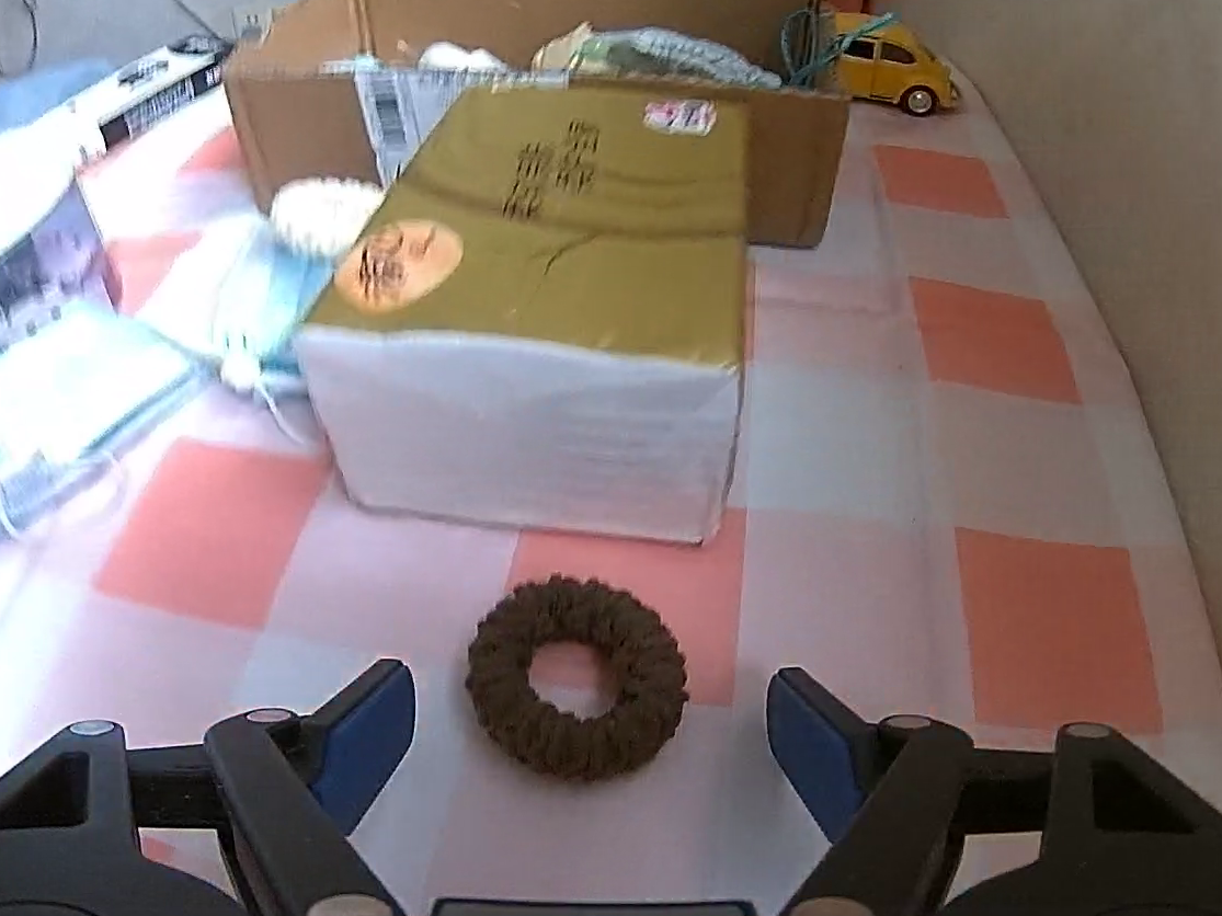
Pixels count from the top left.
Input: Would the camera flash's light be weaker by the time it reached the yellow toy car located at 886,64 than at the brown scrunchie located at 551,742?
Output: Yes.
Input: Is pulling the yellow toy car located at 886,64 to the left in the photo a way to move it away from the brown scrunchie located at 551,742?
Output: No.
Input: If you average the pixel positions of the yellow toy car located at 886,64 and the brown scrunchie located at 551,742, is the result to the left or right of the brown scrunchie located at 551,742?
Output: Right.
Input: Which statement about distance from the camera is true: the yellow toy car located at 886,64 is nearer or the brown scrunchie located at 551,742 is nearer?
Output: The brown scrunchie is nearer.
